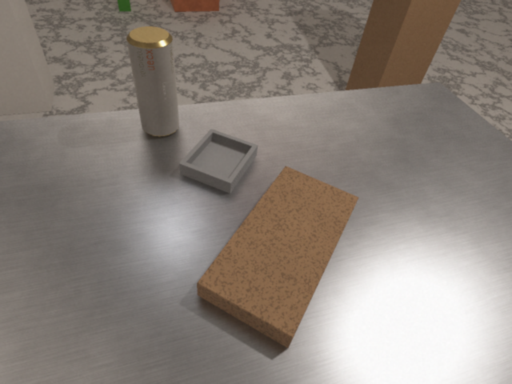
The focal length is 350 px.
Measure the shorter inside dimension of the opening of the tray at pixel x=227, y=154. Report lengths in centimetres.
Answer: 6.0
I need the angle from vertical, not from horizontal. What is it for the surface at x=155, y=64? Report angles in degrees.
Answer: 0
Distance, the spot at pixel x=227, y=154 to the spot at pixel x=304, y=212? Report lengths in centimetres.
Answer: 14.4
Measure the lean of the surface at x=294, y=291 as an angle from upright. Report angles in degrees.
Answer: 90
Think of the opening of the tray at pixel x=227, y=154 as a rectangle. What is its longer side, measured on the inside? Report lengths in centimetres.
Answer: 7.0
